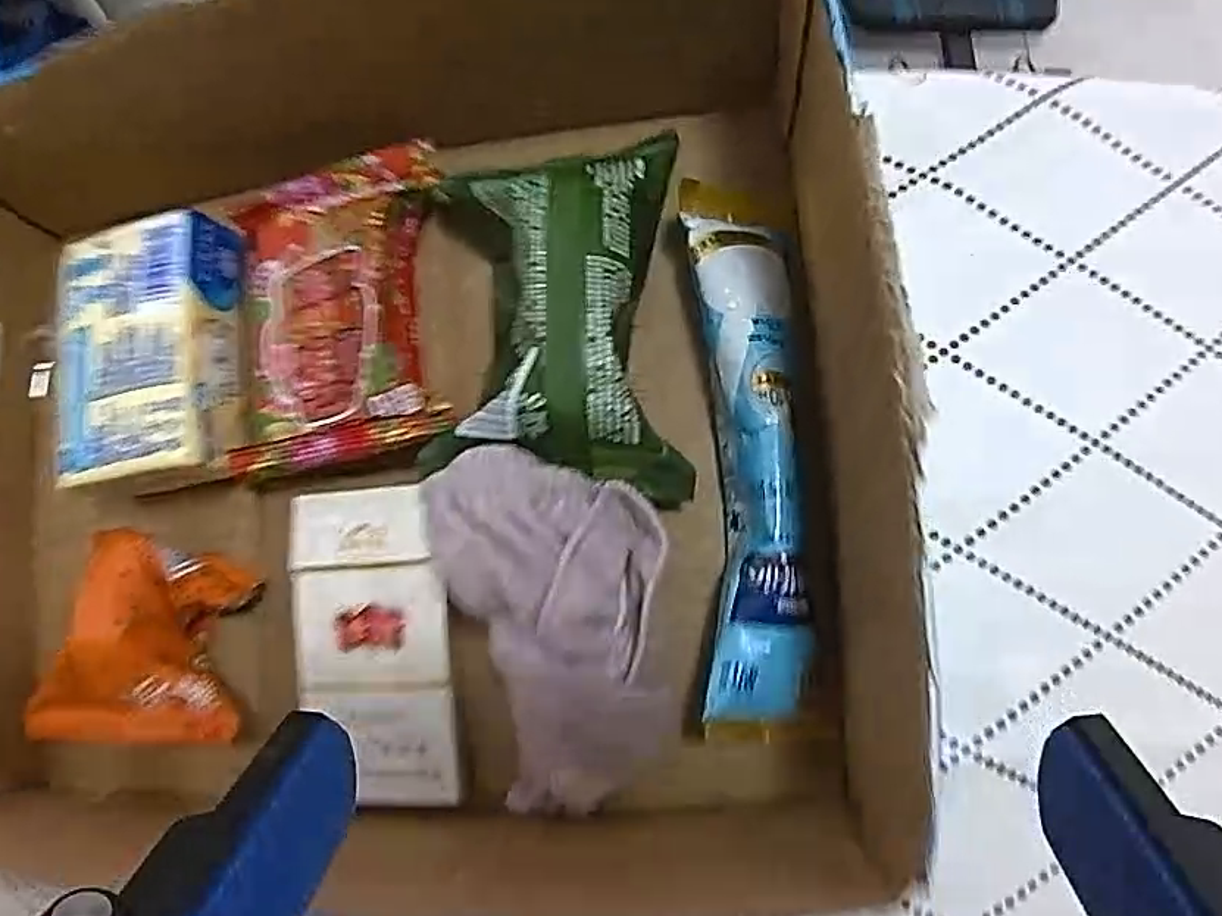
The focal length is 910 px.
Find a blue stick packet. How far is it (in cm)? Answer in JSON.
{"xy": [760, 652], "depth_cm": 25.3}
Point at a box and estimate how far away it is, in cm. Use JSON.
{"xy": [149, 299], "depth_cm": 26.4}
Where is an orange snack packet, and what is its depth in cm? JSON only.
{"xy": [131, 671], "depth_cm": 24.0}
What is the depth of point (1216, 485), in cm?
28.7
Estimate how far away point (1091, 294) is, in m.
0.300
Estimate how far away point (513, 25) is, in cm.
25.1
